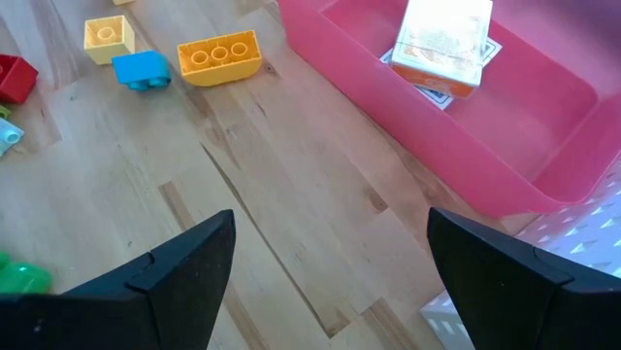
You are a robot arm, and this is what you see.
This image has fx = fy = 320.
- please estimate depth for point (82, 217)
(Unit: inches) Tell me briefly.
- Looks like 8.8 inches.
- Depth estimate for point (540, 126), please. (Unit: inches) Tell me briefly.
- The camera is 10.2 inches from point (540, 126).
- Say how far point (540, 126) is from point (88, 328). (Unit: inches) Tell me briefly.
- The distance is about 12.4 inches.
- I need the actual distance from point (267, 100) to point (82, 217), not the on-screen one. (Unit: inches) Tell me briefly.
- Around 6.4 inches.
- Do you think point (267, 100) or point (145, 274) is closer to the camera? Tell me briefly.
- Point (145, 274) is nearer.
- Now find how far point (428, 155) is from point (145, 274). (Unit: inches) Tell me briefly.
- approx 8.1 inches
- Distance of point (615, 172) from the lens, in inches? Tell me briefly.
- That's 7.5 inches.
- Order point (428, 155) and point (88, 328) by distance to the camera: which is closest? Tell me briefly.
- It's point (88, 328).
